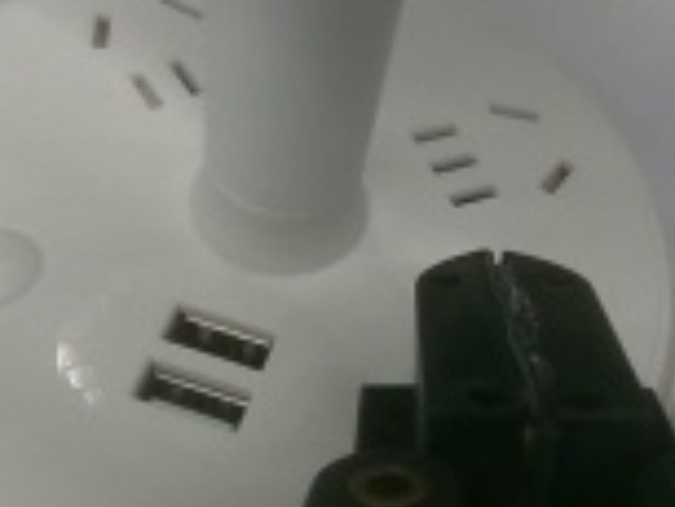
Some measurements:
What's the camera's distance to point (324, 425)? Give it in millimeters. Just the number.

114

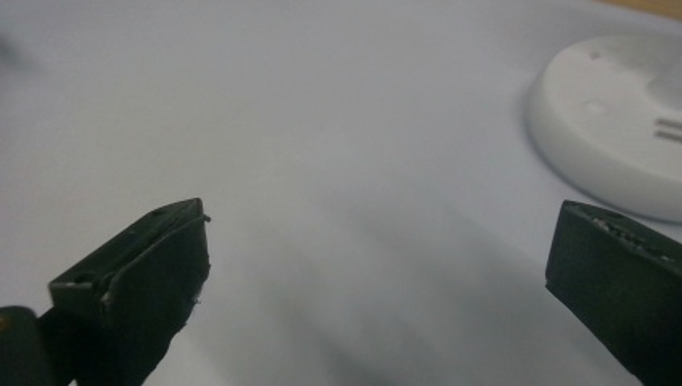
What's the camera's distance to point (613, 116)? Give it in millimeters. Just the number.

161

